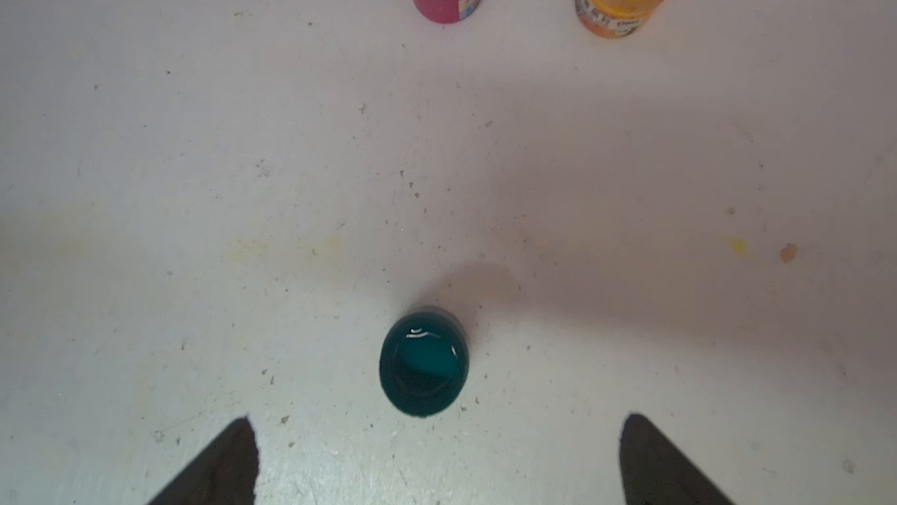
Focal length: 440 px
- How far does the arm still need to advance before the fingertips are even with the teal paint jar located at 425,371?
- around 51 mm
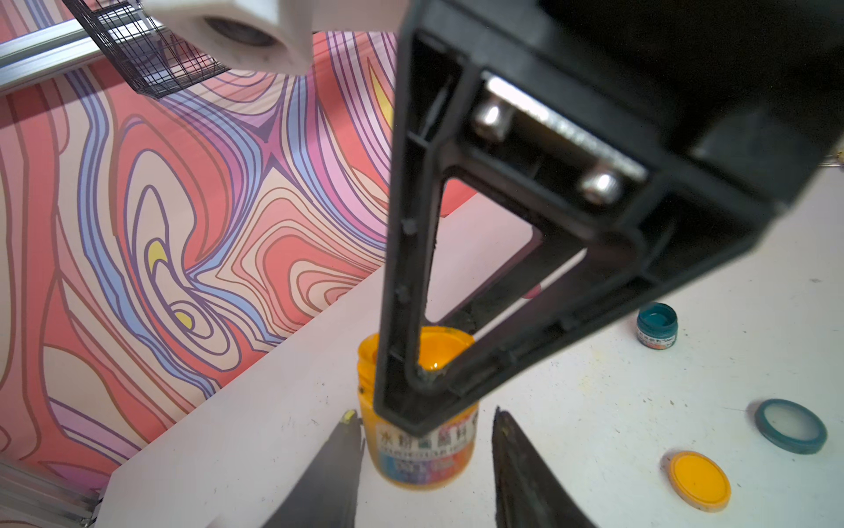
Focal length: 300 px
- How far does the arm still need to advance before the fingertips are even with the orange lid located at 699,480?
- around 62 mm
